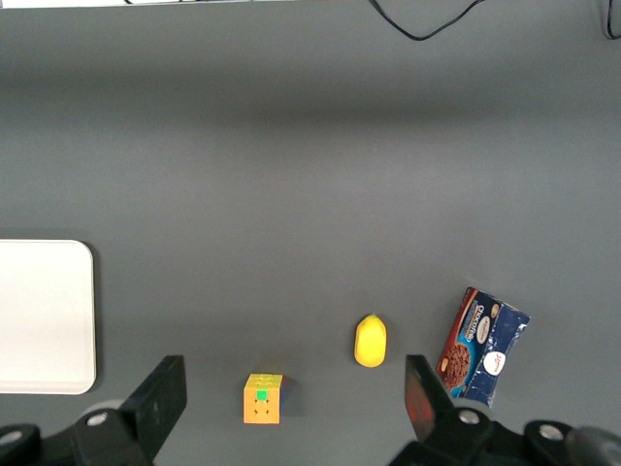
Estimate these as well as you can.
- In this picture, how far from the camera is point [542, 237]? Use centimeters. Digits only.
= 59.3
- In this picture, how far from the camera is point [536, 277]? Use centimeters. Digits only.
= 59.8
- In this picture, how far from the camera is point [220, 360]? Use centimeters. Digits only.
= 62.4
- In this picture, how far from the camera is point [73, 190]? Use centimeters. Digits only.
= 61.1
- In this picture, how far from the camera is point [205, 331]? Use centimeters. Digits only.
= 62.0
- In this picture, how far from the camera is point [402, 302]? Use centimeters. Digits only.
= 60.6
